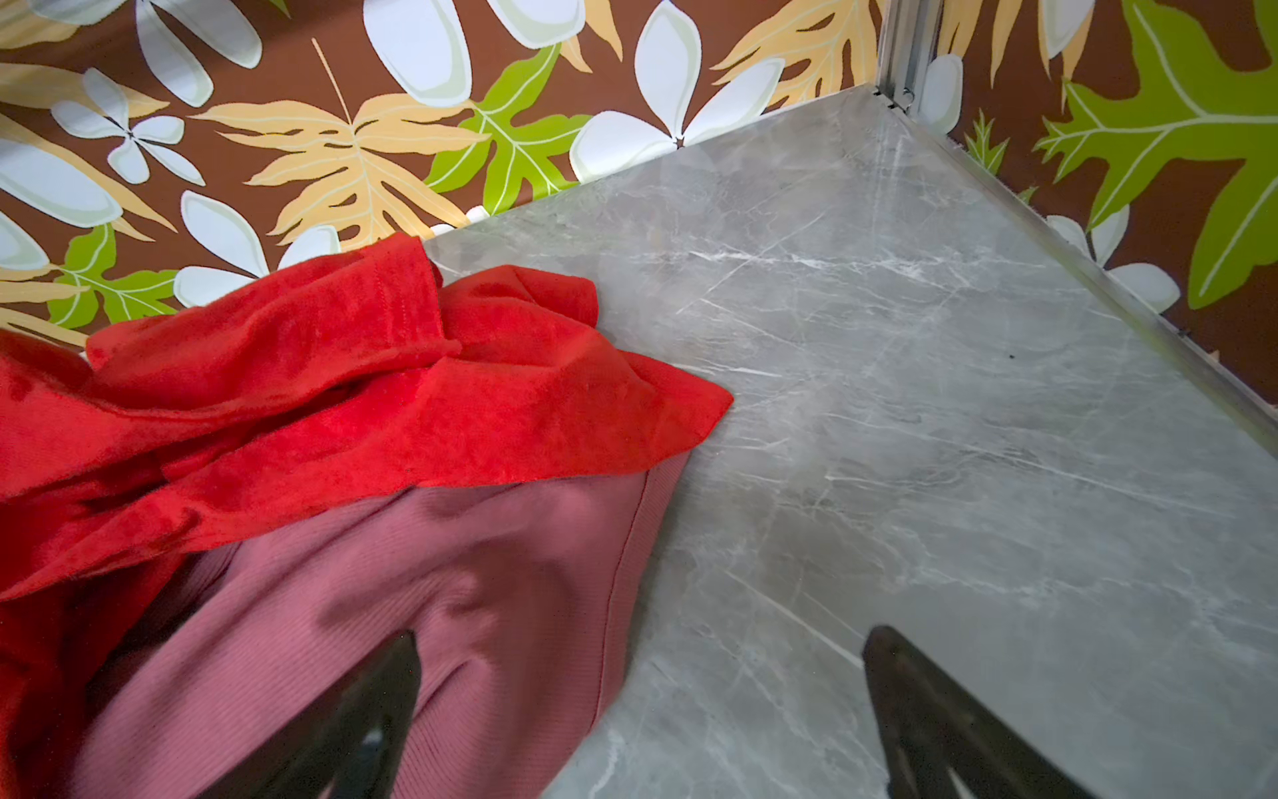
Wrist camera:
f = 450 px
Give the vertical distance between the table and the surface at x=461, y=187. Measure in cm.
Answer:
2.0
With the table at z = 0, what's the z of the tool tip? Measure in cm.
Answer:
12.4
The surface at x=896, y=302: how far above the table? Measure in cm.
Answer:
0.0
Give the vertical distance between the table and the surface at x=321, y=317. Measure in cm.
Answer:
14.2
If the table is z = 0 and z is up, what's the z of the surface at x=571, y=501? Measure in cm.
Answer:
6.9
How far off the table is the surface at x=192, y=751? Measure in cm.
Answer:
12.0
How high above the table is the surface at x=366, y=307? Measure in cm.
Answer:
13.5
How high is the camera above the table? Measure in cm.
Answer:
22.6
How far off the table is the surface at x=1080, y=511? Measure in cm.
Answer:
0.0
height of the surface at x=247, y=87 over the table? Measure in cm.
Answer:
15.5
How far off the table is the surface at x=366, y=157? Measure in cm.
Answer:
7.5
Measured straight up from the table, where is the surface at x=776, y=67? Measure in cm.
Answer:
2.3
